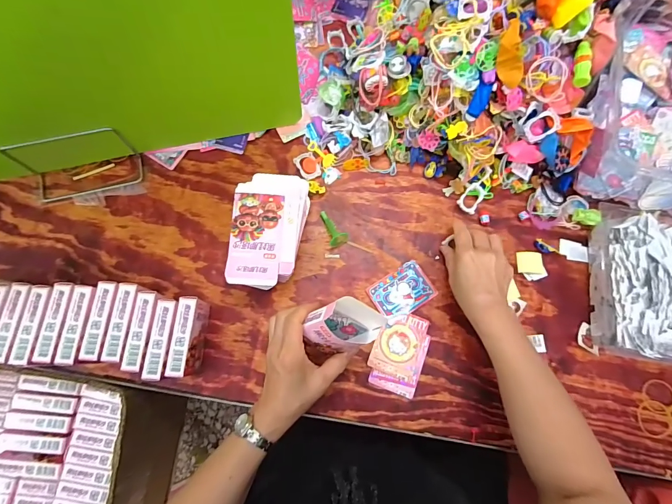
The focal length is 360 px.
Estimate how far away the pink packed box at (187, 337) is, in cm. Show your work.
Endpoints: (195, 297), (180, 377)
Real size ≈ 10.5 cm
Size in pixels = √((195 − 180)² + (377 − 297)²) = 81 px
Distance = focal length × real size / size in pixels = 360 × 10.5 / 81 = 46.7 cm
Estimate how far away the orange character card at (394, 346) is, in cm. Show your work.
Endpoints: (412, 314), (386, 373)
Real size ≈ 8.9 cm
Size in pixels = √((412 − 386)² + (373 − 314)²) = 64 px
Distance = focal length × real size / size in pixels = 360 × 8.9 / 64 = 50.1 cm
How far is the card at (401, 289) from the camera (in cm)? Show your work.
Endpoints: (376, 308), (426, 275)
Real size ≈ 8.5 cm
Size in pixels = √((426 − 376)² + (308 − 275)²) = 60 px
Distance = focal length × real size / size in pixels = 360 × 8.5 / 60 = 51.0 cm
